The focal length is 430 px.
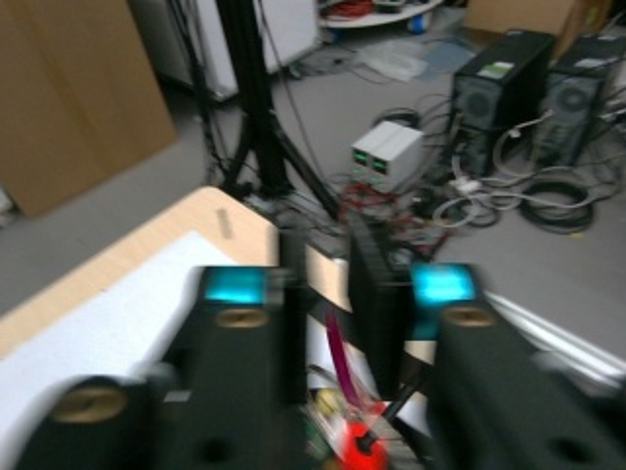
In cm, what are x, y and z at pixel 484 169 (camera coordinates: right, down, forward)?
(60.6, -23.3, 155.4)

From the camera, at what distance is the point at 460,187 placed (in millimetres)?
1510

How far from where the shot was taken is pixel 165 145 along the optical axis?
2.02 m

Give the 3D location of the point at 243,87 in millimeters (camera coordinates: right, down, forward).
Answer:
(-218, -463, 1320)

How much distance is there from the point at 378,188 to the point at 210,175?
2.007 ft

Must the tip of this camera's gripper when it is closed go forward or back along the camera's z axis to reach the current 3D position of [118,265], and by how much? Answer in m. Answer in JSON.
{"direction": "forward", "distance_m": 0.442}

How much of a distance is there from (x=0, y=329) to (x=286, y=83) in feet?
6.99

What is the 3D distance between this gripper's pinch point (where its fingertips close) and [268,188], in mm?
1471

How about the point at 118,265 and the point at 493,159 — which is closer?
the point at 118,265

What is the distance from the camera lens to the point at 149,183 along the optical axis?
1.82 metres

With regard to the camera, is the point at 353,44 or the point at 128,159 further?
the point at 353,44

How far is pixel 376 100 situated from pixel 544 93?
0.78 metres

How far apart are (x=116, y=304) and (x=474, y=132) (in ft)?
4.41

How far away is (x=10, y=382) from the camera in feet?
1.39

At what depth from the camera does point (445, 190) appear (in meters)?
1.53

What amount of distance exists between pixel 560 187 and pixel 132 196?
1.62 metres

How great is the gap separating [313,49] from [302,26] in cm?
21.5

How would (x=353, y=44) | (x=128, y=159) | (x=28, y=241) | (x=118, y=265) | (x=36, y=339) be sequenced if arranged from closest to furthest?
(x=36, y=339)
(x=118, y=265)
(x=28, y=241)
(x=128, y=159)
(x=353, y=44)

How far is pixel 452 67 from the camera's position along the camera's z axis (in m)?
2.24

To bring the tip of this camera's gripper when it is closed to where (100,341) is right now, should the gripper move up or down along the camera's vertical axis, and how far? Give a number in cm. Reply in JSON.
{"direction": "down", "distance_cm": 11.0}

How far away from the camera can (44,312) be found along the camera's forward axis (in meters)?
0.51

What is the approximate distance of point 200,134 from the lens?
2.08 meters

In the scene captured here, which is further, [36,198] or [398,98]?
[398,98]

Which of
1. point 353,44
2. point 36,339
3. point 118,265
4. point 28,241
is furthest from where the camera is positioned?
point 353,44

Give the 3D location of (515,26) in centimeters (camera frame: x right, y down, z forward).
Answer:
(99.6, -102.9, 215.6)

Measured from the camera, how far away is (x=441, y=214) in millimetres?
1458

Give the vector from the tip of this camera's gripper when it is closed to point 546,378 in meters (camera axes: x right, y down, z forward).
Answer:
(0.030, 0.013, -0.055)
